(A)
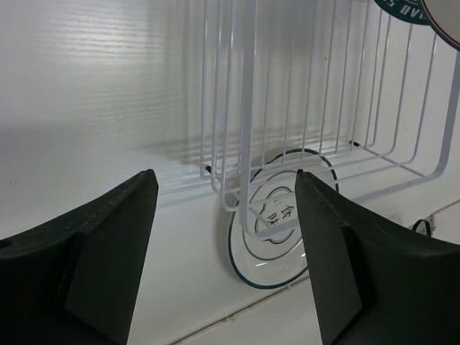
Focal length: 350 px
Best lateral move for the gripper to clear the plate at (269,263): left.
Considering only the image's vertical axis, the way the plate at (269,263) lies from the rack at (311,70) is down.
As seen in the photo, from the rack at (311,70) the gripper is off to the left.
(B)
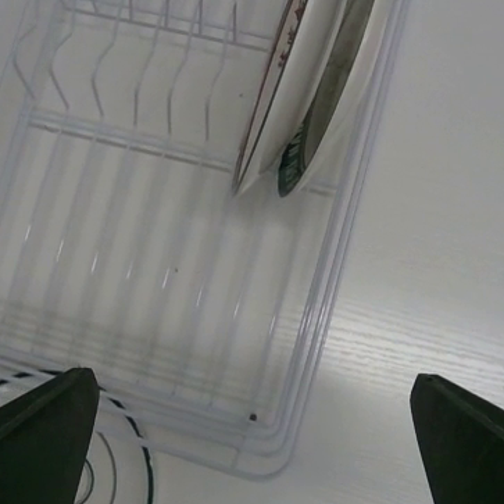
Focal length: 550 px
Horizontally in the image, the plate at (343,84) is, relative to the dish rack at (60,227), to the right.
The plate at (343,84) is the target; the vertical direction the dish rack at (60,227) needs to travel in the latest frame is up.
